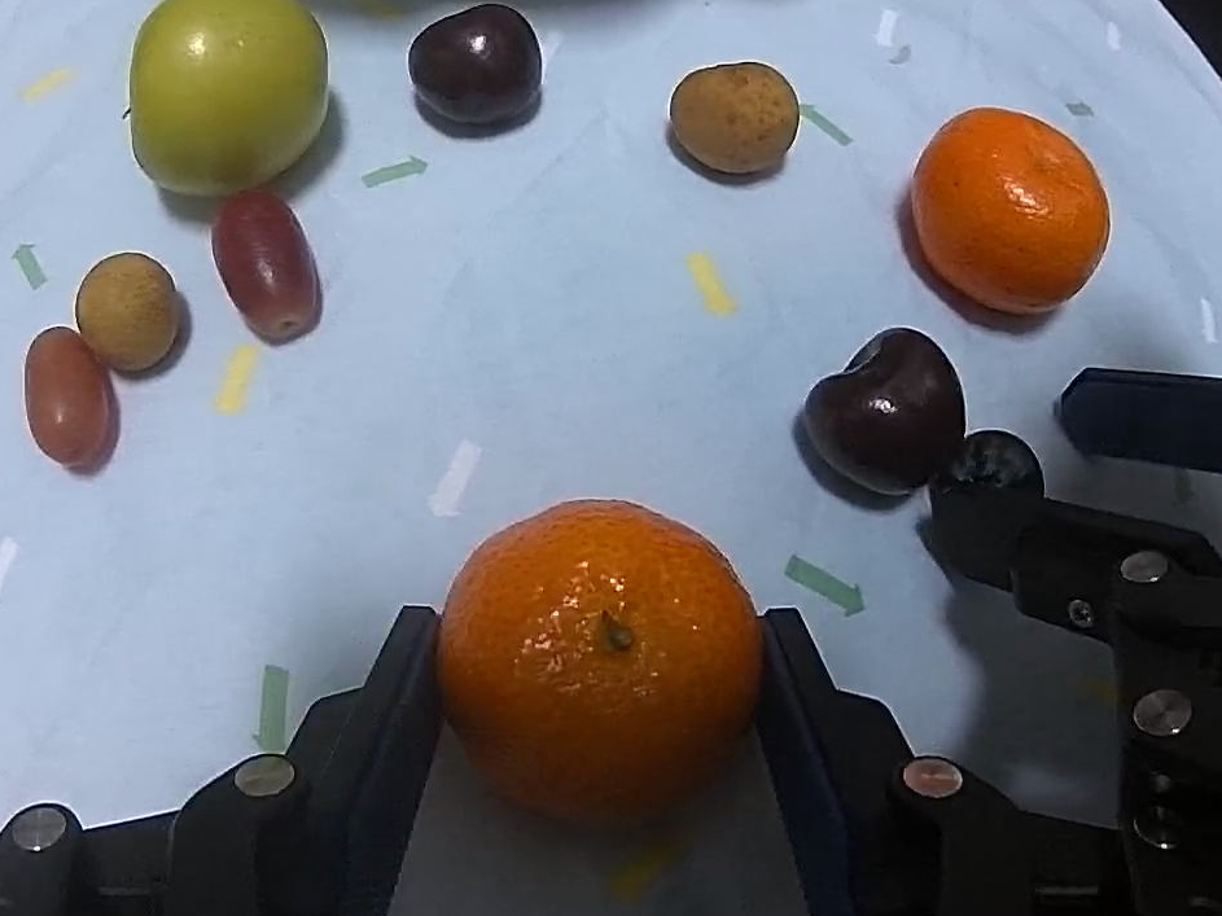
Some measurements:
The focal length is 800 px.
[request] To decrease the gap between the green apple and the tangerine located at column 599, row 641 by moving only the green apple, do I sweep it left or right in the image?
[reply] right
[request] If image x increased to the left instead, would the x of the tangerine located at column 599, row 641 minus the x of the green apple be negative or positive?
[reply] negative
